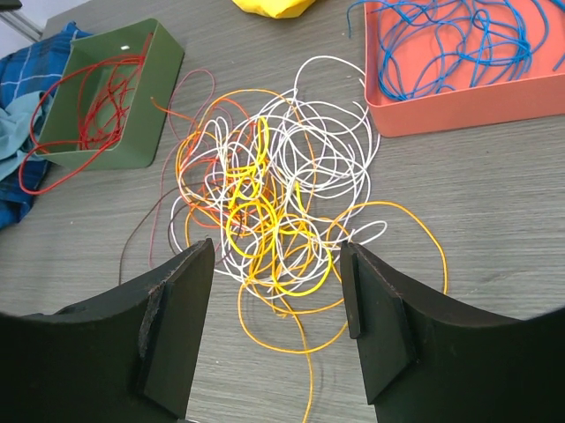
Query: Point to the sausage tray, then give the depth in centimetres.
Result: Not found
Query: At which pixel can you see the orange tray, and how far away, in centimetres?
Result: column 459, row 97, 27.3 cm
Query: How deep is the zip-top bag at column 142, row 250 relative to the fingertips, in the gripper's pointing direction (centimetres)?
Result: Not in view
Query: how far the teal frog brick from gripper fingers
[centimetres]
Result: No teal frog brick in this image
